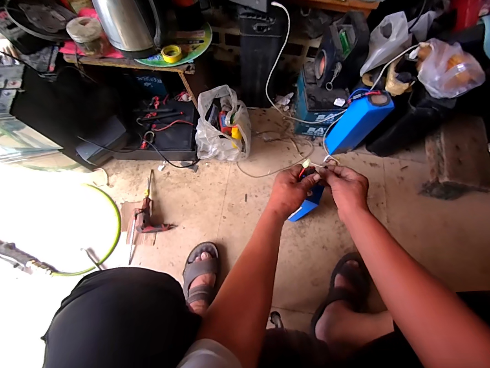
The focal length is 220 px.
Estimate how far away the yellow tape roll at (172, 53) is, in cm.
64.9
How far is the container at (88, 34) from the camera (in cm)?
63.0
